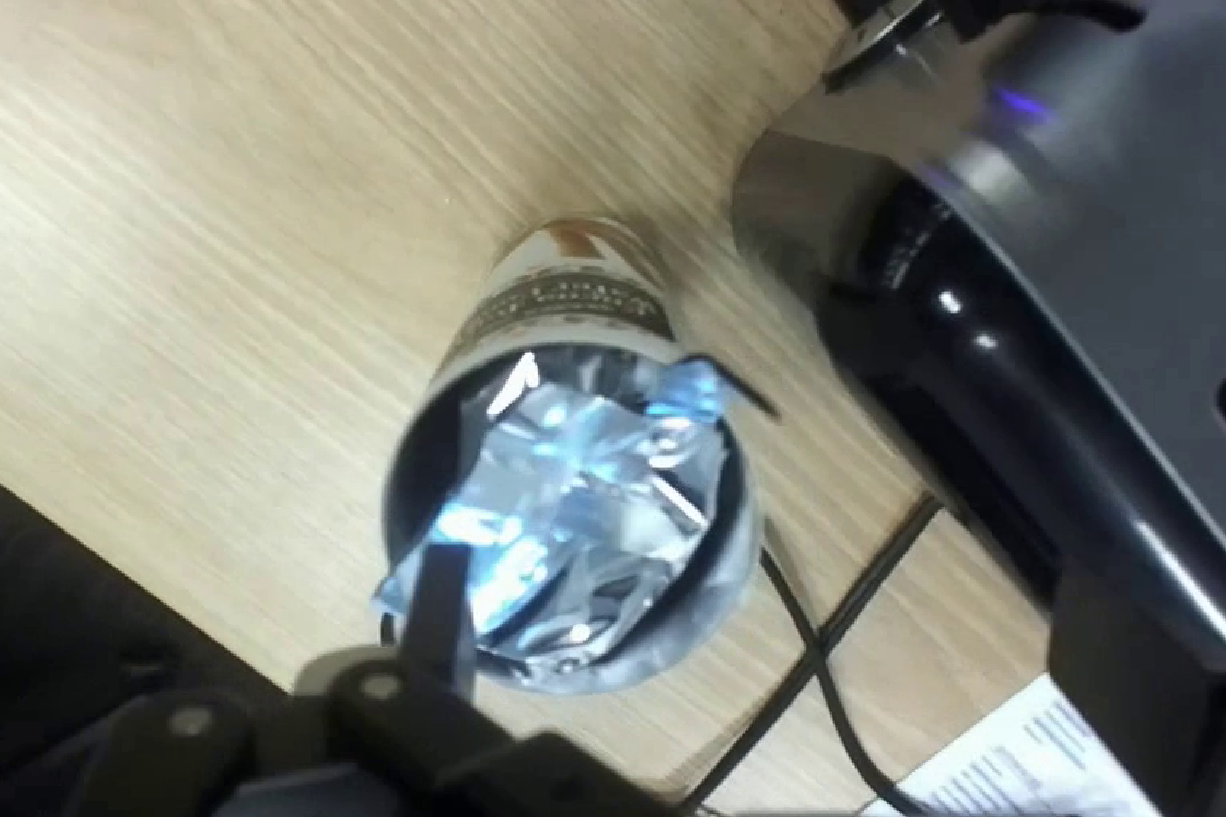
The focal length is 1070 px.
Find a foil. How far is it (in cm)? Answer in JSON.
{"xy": [595, 444], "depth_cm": 19.1}
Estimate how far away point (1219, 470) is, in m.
0.192
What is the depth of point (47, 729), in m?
1.212
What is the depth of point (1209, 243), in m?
0.185
